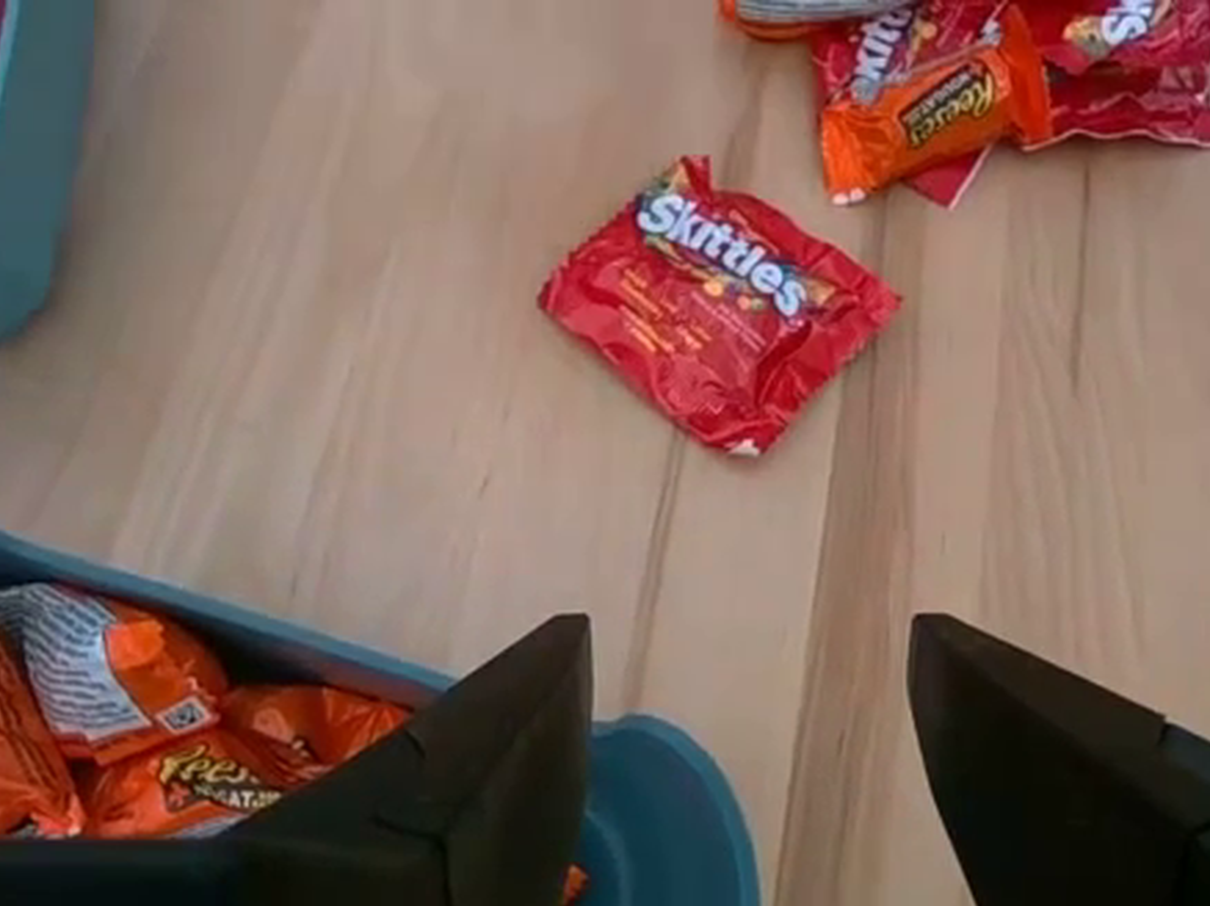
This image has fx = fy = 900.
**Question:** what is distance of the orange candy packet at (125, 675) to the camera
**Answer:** 7.0 inches

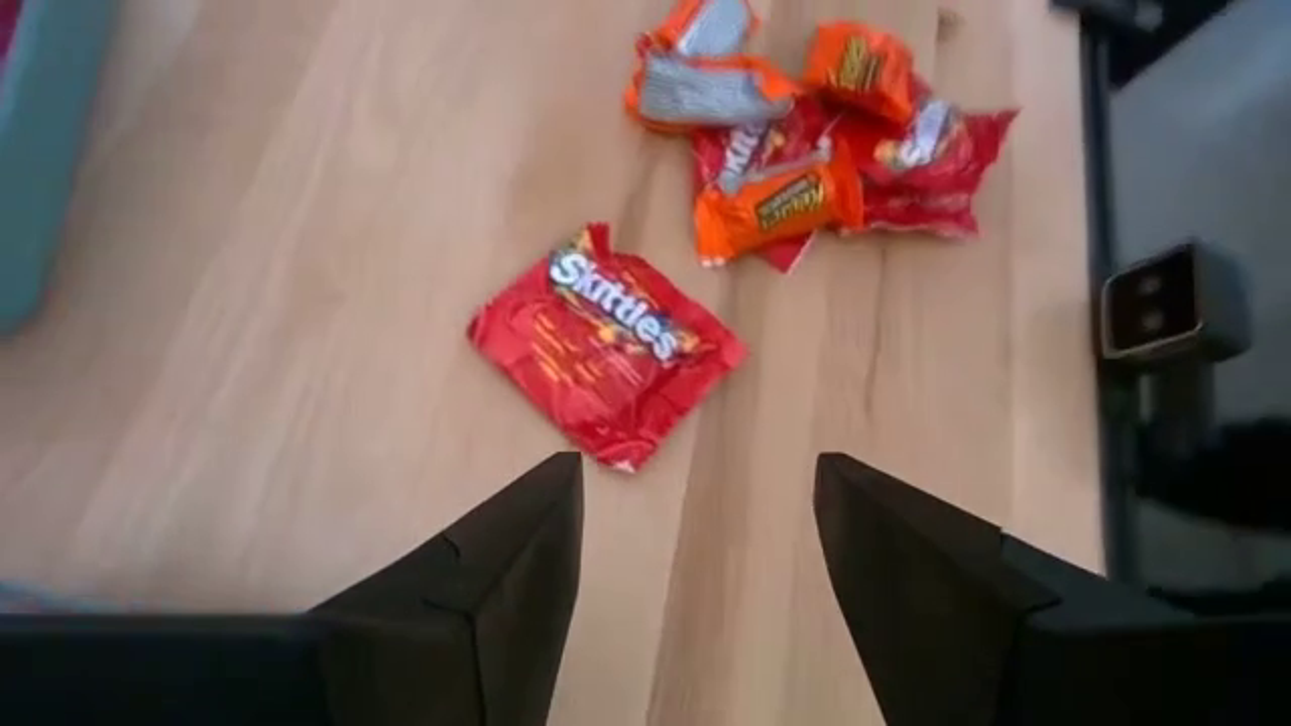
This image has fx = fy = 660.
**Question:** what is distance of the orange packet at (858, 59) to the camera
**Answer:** 12.0 inches

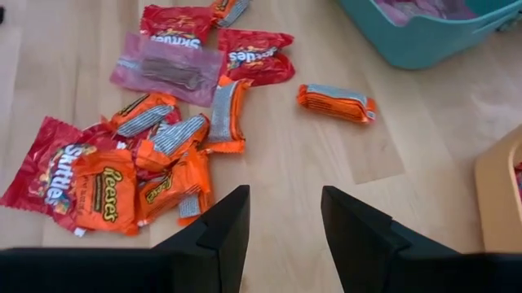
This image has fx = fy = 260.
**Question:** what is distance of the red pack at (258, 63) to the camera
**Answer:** 10.5 inches

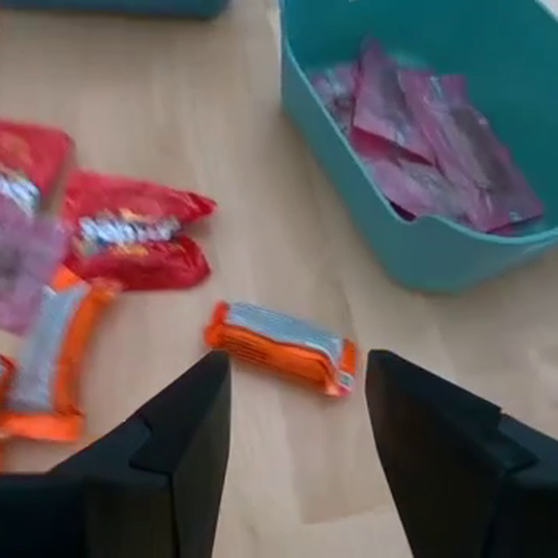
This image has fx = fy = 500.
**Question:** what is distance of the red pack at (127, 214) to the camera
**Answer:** 10.5 inches

